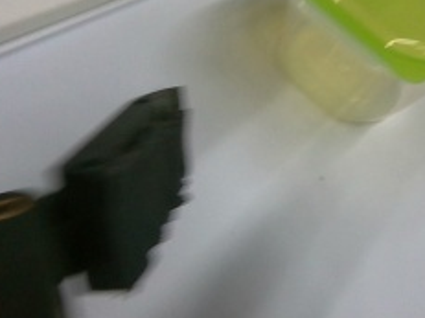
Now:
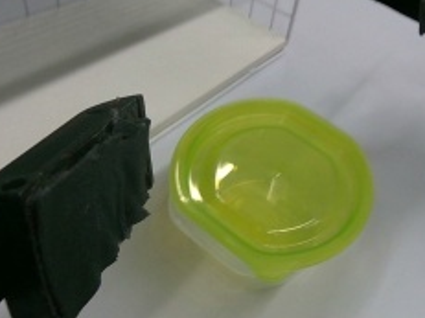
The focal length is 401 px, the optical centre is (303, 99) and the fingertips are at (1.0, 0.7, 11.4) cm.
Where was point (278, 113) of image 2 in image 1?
out of view
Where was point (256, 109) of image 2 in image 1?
out of view
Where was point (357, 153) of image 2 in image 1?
out of view
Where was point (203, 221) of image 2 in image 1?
[328, 8]
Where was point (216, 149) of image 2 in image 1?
out of view
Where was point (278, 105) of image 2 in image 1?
out of view
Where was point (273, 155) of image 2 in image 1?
out of view
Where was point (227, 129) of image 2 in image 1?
out of view
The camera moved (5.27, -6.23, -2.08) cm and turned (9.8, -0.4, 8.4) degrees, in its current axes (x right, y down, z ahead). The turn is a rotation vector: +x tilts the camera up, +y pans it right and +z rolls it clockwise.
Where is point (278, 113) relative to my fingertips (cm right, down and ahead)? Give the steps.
In image 1: out of view, so can't triangulate
Depth ≈ 24.2 cm
Right of the camera = (x − centre x) × depth / focal length = (278 − 303) × 24.2 / 401 = -1.5 cm
Down from the camera = (y − centre y) × depth / focal length = (113 − 99) × 24.2 / 401 = 0.8 cm
Offset = (right, down, depth) − fingertips = (-1.5, 0.8, 24.2) − (1.0, 0.7, 11.4) = (-2.5, 0.1, 12.8) cm
Would the fingertips close on that exact spot? no
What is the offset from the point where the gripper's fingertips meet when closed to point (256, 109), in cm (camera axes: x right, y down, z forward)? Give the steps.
In image 1: out of view, so can't triangulate
Depth ≈ 23.8 cm
Right of the camera = (x − centre x) × depth / focal length = (256 − 303) × 23.8 / 401 = -2.8 cm
Down from the camera = (y − centre y) × depth / focal length = (109 − 99) × 23.8 / 401 = 0.6 cm
Offset = (right, down, depth) − fingertips = (-2.8, 0.6, 23.8) − (1.0, 0.7, 11.4) = (-3.8, -0.1, 12.4) cm
Would the fingertips close on that exact spot? no
